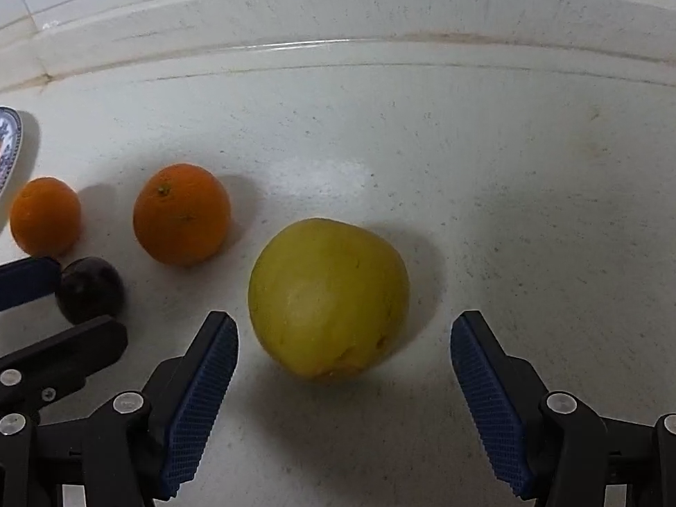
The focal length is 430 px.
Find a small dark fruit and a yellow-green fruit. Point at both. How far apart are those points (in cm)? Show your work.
Small dark fruit: at (89, 290), depth ≈ 14.3 cm
Yellow-green fruit: at (328, 284), depth ≈ 11.1 cm
Offset in the image plane ≈ 9.6 cm
Depth offset = 14.3 - 11.1 = 3.2 cm
Total distance = sqrt(offset in the image plane^2 + depth offset^2) = sqrt(9.6^2 + 3.2^2) = 10.1 cm
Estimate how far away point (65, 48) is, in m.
0.289
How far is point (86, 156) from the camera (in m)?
0.230
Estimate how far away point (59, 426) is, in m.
0.066
